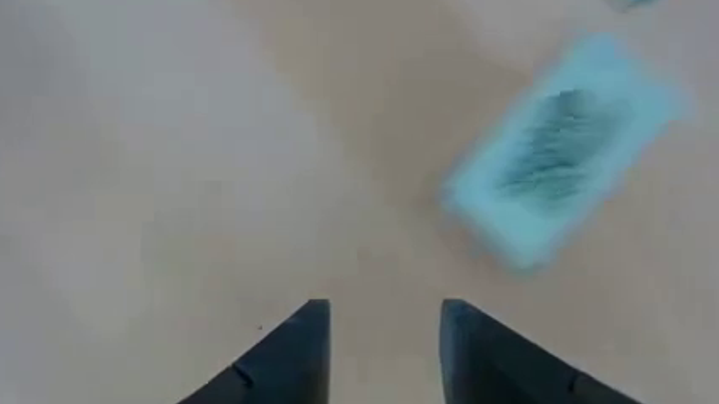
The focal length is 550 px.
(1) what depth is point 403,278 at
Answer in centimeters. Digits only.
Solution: 15.7
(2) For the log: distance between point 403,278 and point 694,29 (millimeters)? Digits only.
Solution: 104
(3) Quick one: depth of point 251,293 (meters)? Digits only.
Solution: 0.158
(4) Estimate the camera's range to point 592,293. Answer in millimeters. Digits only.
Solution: 156
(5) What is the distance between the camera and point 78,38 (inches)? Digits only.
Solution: 6.3
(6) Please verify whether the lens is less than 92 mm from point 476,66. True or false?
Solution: false
